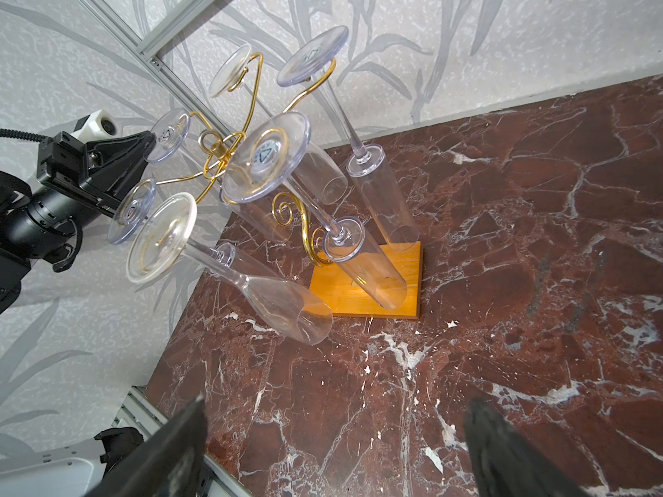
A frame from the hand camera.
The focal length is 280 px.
estimated 3D distance, point (x=431, y=481) to point (x=76, y=18) - 1073 millimetres.
nearer of point (x=514, y=277) and point (x=431, y=481) - Point (x=431, y=481).
point (x=76, y=18) depth - 641 millimetres.
point (x=81, y=332) distance to camera - 670 millimetres.
Euclidean point (x=81, y=332)–point (x=144, y=27) - 707 millimetres.
